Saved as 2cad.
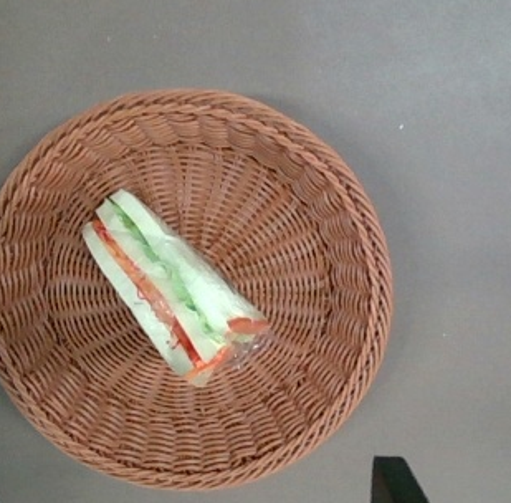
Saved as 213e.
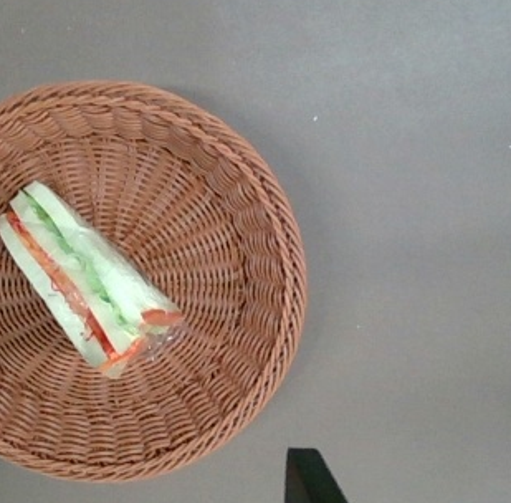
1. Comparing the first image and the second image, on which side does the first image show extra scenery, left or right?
left
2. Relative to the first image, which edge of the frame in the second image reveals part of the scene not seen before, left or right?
right
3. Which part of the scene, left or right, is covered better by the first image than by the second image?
left
